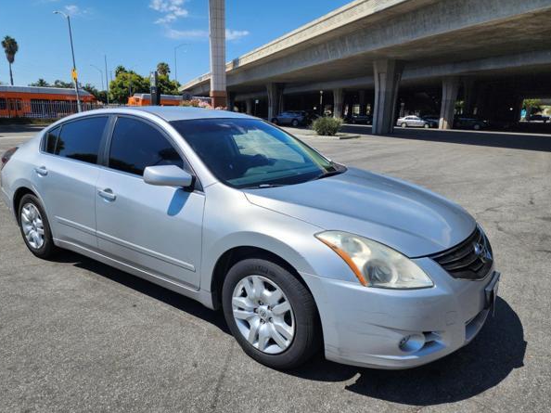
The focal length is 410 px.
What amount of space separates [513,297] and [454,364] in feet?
4.74

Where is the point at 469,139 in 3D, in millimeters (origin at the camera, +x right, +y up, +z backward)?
(12311, 4232, -26529)

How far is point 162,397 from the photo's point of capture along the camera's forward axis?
240 cm

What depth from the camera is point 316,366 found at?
2.74 m

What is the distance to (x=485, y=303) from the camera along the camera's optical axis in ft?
8.48

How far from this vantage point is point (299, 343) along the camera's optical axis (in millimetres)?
2488

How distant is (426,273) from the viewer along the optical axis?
2296 mm

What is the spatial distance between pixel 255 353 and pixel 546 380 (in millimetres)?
1843

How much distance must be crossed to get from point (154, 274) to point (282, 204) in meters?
1.29

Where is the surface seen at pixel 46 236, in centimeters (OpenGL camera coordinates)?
(-235, -31, -423)

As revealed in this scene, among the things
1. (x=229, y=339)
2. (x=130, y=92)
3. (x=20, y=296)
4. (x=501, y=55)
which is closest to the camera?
(x=229, y=339)

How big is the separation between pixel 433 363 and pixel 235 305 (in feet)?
4.51

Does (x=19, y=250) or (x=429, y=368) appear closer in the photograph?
(x=429, y=368)

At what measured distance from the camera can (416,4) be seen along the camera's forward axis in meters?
19.5

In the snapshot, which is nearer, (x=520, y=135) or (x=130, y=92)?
(x=520, y=135)

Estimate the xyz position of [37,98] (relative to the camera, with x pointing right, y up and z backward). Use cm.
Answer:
(-2108, 953, -3639)

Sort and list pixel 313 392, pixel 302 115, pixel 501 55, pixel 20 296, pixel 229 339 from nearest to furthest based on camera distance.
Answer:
1. pixel 313 392
2. pixel 229 339
3. pixel 20 296
4. pixel 501 55
5. pixel 302 115

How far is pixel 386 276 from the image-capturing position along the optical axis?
228cm

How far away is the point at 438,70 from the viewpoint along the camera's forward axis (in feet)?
130

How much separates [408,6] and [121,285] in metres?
20.4

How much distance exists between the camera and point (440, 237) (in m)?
2.54

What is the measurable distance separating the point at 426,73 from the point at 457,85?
447 centimetres

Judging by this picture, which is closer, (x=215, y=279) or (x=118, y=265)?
(x=215, y=279)
